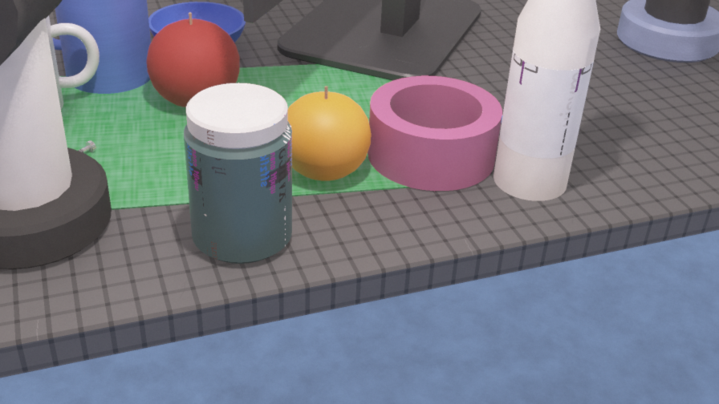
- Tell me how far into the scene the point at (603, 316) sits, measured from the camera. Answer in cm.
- about 164.6 cm
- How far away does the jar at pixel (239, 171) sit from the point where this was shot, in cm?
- about 56.5 cm
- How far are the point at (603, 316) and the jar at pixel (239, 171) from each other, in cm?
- about 123.0 cm
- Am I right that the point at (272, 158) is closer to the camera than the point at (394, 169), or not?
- yes
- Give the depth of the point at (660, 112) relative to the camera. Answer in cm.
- about 82.9 cm
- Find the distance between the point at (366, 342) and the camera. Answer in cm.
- about 156.0 cm
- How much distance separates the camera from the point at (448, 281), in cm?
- about 64.5 cm
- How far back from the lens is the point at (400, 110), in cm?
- about 74.9 cm
